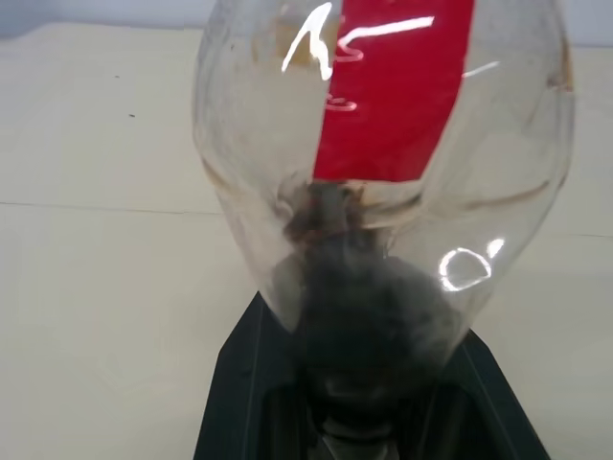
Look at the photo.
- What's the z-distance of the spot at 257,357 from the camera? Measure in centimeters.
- The spot at 257,357 sits about 6.4 centimeters away.
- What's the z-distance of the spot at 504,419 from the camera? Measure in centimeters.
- The spot at 504,419 sits about 5.9 centimeters away.
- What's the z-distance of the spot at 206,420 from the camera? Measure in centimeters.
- The spot at 206,420 sits about 5.7 centimeters away.
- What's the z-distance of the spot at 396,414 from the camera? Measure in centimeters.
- The spot at 396,414 sits about 6.8 centimeters away.
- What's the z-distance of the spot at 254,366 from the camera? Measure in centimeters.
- The spot at 254,366 sits about 6.3 centimeters away.
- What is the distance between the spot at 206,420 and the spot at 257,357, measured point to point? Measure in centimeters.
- I get 1.2 centimeters.
